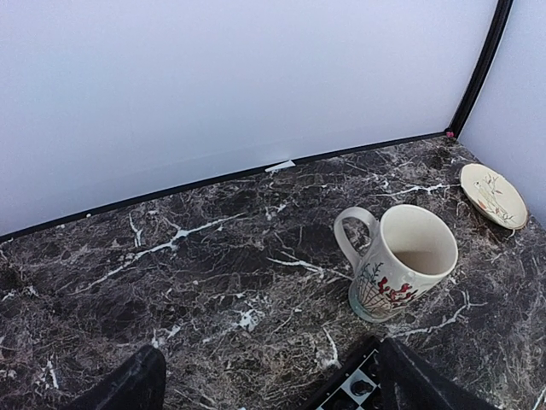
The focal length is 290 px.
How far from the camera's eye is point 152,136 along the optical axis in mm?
414

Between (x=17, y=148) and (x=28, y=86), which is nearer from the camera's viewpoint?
(x=28, y=86)

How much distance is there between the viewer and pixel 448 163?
60.6cm

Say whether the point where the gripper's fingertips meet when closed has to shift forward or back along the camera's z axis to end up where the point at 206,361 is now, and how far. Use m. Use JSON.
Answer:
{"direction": "forward", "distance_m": 0.209}

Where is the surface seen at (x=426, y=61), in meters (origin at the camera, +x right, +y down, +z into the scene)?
(0.355, -0.319, 0.524)

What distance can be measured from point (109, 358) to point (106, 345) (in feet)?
0.06

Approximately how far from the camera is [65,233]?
401 millimetres

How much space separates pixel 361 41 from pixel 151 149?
396 millimetres

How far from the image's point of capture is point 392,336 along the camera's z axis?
0.33 metres

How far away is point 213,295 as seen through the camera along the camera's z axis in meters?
0.36

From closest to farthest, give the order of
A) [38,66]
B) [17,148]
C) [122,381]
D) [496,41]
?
[122,381] < [38,66] < [17,148] < [496,41]

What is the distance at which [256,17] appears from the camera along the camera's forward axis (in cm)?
34.5

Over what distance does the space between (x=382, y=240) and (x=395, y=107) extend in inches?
17.82

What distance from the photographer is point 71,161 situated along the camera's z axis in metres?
0.38

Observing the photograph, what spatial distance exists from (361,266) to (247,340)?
0.521ft

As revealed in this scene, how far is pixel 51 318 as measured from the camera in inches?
12.03

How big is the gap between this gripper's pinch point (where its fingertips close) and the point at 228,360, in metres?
0.25

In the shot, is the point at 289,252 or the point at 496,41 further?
the point at 496,41

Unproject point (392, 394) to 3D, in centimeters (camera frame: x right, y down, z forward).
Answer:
(4.2, 6.2, 7.7)

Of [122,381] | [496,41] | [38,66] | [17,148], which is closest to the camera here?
[122,381]

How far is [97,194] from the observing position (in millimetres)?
439

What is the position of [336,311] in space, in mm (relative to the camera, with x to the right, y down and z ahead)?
(92, 136, 356)

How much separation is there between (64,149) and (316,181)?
1.389 feet

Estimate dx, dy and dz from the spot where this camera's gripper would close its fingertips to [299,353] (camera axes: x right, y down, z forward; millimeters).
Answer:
(38, 119, 223)

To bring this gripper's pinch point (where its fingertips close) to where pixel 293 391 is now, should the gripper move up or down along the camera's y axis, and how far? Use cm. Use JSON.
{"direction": "down", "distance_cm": 15.4}

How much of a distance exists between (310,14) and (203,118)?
0.23m

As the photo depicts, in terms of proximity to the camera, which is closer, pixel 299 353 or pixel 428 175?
pixel 299 353
